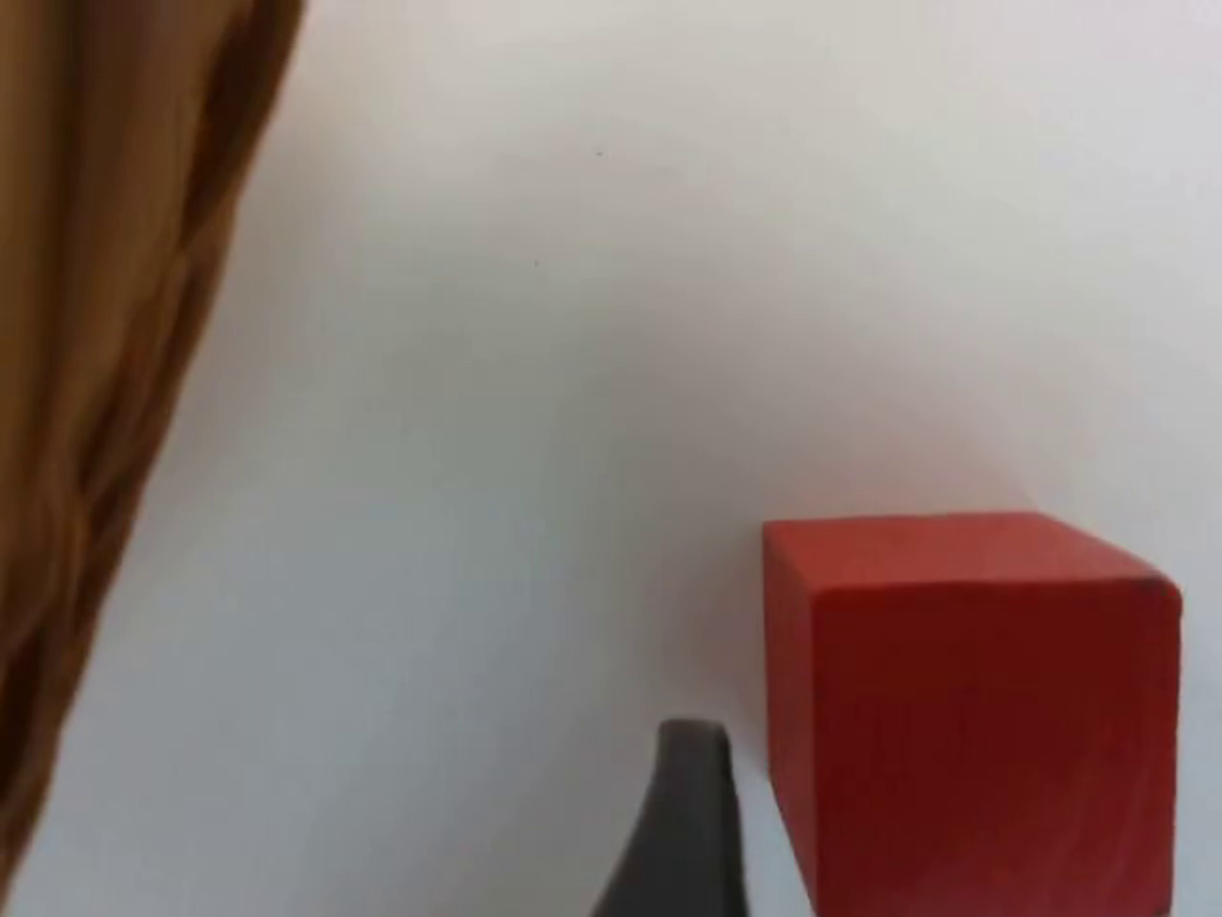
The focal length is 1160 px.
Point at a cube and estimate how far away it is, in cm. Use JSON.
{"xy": [974, 709], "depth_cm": 15.0}
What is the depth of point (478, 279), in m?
0.195
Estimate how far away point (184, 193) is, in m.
0.181
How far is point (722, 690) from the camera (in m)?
0.203
